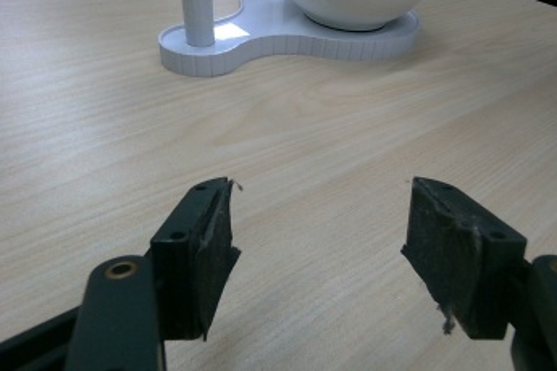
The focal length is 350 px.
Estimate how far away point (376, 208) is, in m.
0.164
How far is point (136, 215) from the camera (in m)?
0.147
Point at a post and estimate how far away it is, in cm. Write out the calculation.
Location: (196, 15)
Opposite edges: (185, 15), (212, 14)
Size in the image = sqrt((212 - 185)^2 + (15 - 14)^2) = 27 px
Actual size ≈ 1.8 cm
Distance from the camera = focal length * actual size / size in the image = 350 * 1.8 / 27 = 23.3 cm
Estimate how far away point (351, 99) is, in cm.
23.3
